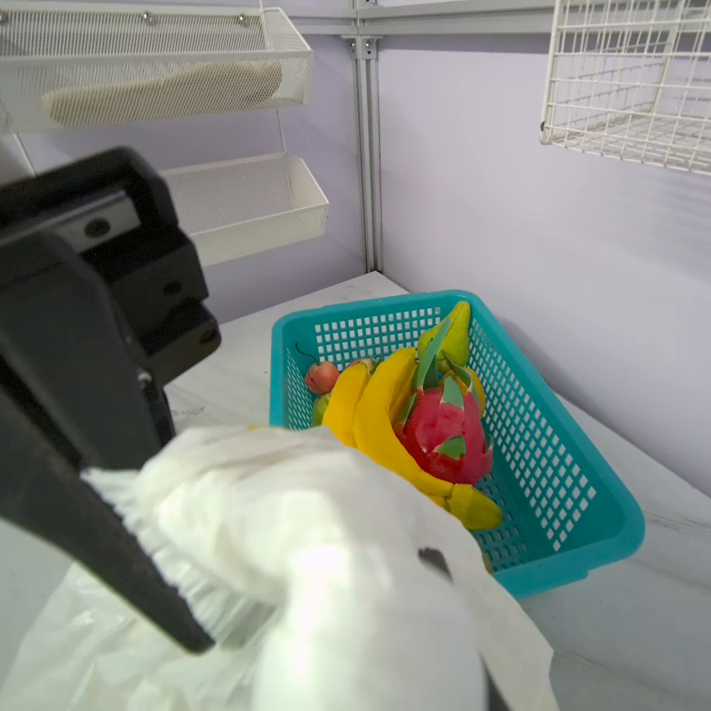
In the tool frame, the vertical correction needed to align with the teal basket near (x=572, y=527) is 19.3 cm down.
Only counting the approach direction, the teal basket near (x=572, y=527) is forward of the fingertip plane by 17.2 cm.
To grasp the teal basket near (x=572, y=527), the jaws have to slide right.
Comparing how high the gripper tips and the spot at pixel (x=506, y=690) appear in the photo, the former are higher.
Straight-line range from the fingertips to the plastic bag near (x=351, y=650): 3.9 cm.
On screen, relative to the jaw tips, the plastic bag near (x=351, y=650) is lower.
